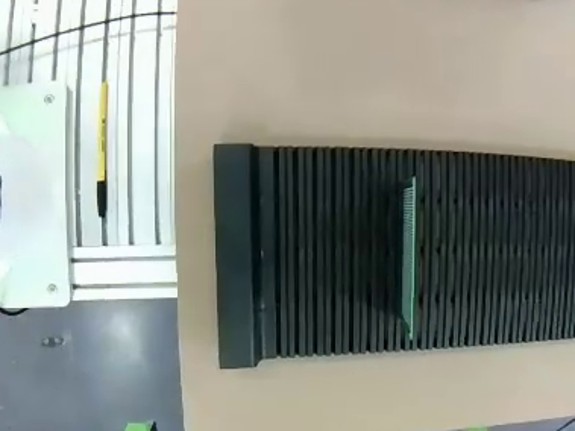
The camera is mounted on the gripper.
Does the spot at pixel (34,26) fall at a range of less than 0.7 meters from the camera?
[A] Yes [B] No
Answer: A
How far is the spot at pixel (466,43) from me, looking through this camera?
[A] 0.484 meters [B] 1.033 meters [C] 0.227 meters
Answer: A
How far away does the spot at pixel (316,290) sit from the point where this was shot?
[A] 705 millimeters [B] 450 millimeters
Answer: B
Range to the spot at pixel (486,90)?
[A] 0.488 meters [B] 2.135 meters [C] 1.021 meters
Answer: A
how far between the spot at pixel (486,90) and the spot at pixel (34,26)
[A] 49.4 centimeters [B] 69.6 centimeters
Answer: A
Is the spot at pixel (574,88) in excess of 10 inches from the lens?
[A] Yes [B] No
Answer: A
